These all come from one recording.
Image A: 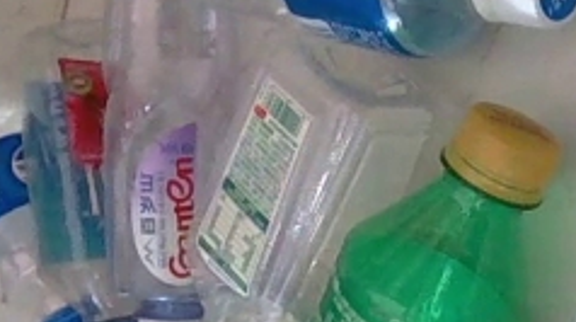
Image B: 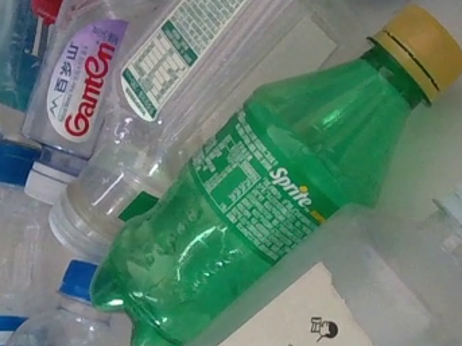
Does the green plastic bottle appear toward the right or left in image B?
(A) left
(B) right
B
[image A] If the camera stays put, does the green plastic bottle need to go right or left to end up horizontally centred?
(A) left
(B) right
A
